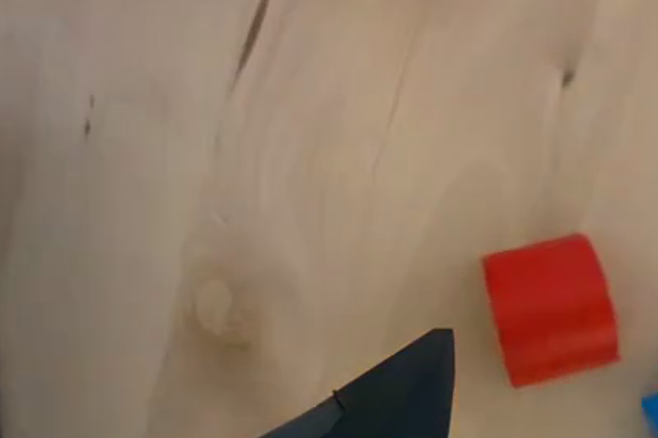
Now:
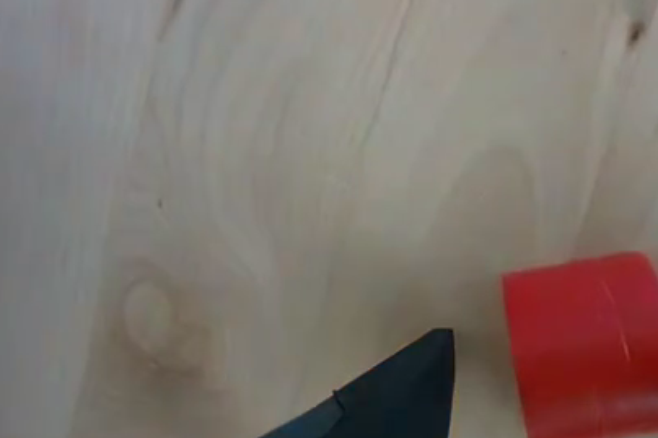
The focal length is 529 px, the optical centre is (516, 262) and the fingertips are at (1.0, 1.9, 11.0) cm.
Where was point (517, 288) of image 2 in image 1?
[494, 267]
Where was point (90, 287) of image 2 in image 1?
[170, 285]
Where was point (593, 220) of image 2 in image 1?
[545, 211]
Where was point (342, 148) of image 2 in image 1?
[360, 168]
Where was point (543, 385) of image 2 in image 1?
[517, 337]
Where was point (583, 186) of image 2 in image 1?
[537, 187]
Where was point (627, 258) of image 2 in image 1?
[573, 239]
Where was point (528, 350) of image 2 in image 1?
[505, 313]
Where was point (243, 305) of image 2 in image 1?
[288, 293]
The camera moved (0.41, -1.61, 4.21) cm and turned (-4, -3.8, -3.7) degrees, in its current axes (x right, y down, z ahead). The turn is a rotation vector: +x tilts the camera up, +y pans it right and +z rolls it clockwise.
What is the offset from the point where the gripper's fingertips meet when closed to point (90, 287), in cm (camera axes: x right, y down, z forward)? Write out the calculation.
Match in image 1: (170, 285)
Lens distortion: small
Corrected for the turn = (170, 285) rotated by (4, 3.8, 3.7) degrees = (218, 227)
Parallax in x = 218 − 90 = 128 px
Pixels from centre = 218 − 516 = -298 px
Depth = (focal length × move right − pixels from centre × move ahead) / parallax = (529 × 0.41 − (-298) × 4.21) / 128 = (216.89 − (-1254.58)) / 128 = 1471.47 / 128 = 11.5 cm
Right of the camera ≈ -9.4 cm
Down from the camera ≈ 0.6 cm
Offset = (right, down, depth) − fingertips = (-9.4, 0.6, 11.5) − (1.0, 1.9, 11.0) = (-10.4, -1.3, 0.5) cm
Between the fingers? no
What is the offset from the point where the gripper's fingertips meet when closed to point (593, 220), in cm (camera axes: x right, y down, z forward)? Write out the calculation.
Match in image 1: (545, 211)
Lens distortion: small
Corrected for the turn = (545, 211) rotated by (4, 3.8, 3.7) degrees = (585, 176)
Parallax in y = 176 − 220 = -44 px
Pixels from centre = 176 − 262 = -86 px
Depth = (focal length × move down − pixels from centre × move ahead) / parallax = (529 × (-1.61) − (-86) × 4.21) / (-44) = (-851.69 − (-362.06)) / (-44) = -489.63 / (-44) = 11.1 cm
Right of the camera = (x − centre x) × depth / focal length = (593 − 516) × 11.1 / 529 = 1.6 cm
Down from the camera = (y − centre y) × depth / focal length = (220 − 262) × 11.1 / 529 = -0.9 cm
Offset = (right, down, depth) − fingertips = (1.6, -0.9, 11.1) − (1.0, 1.9, 11.0) = (0.6, -2.8, 0.1) cm
Between the fingers? no
